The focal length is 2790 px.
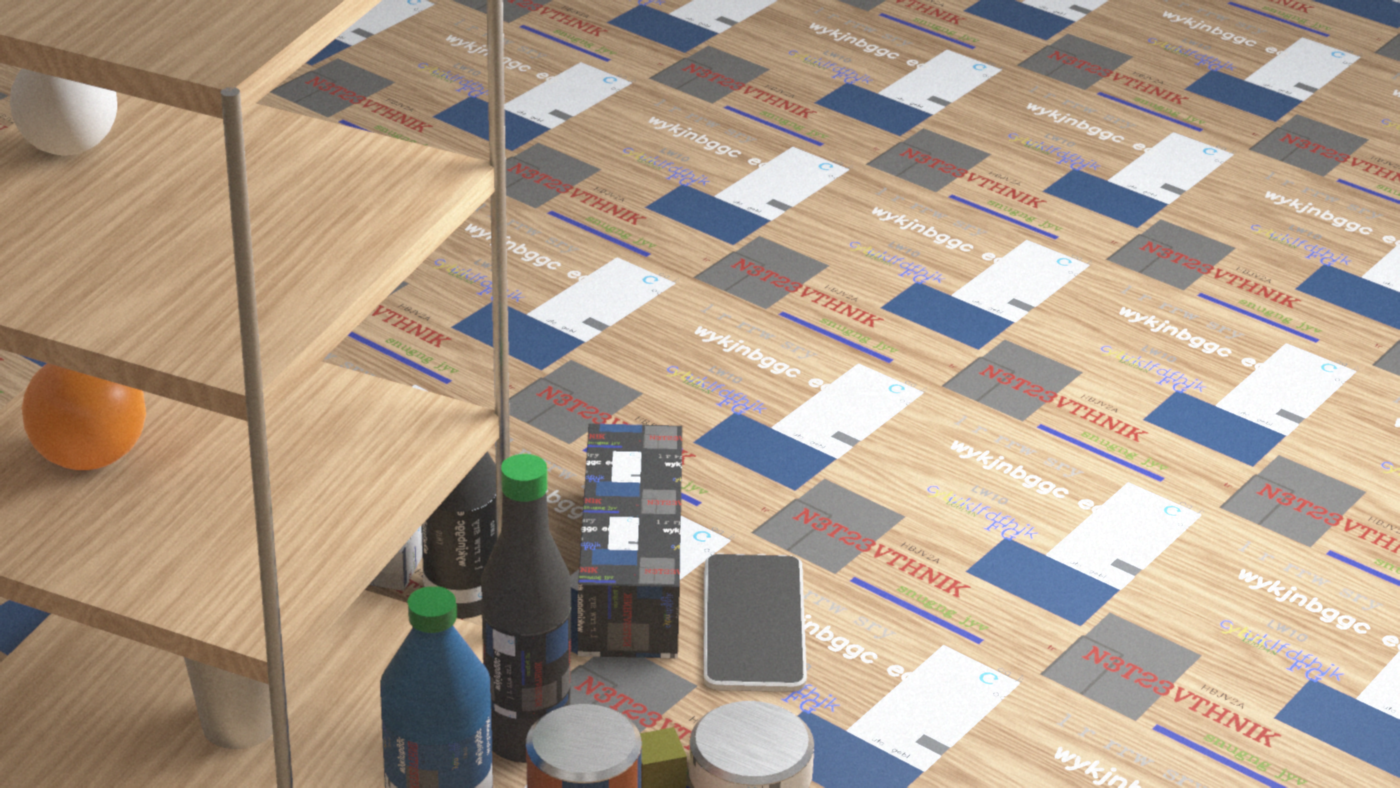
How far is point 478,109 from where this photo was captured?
269.8cm

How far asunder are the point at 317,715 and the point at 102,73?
59.8 centimetres

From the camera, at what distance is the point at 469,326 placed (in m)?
2.381

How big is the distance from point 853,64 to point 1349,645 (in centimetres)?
95.7

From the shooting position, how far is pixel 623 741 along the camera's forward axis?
5.855ft

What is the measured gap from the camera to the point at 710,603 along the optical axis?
6.776 ft

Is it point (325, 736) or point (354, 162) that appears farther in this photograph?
point (325, 736)

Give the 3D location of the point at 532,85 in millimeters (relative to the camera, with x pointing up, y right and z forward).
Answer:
(303, -165, 2741)

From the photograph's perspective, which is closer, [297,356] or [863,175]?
[297,356]

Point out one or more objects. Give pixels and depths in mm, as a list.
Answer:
- can [750,748]: 1894 mm
- ball [61,112]: 1747 mm

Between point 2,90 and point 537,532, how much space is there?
3.634ft

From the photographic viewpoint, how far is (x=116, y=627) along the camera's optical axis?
5.655 ft

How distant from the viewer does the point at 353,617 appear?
2.026 meters

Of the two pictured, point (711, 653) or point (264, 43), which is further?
point (711, 653)

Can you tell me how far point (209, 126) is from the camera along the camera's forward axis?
182.6cm

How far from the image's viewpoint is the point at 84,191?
1.753 m

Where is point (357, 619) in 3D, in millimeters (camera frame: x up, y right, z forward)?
(-164, -249, 2024)

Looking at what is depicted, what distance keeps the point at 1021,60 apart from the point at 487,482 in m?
1.021
